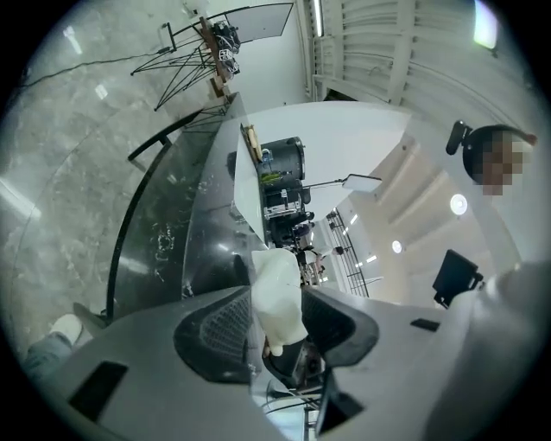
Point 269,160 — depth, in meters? around 0.884 meters
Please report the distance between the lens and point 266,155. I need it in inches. around 33.7 inches
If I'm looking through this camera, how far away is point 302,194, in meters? around 2.335 meters
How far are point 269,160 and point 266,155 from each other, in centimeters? around 4.3 centimeters
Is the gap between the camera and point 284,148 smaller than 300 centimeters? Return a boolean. true
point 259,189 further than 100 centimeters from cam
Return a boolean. false
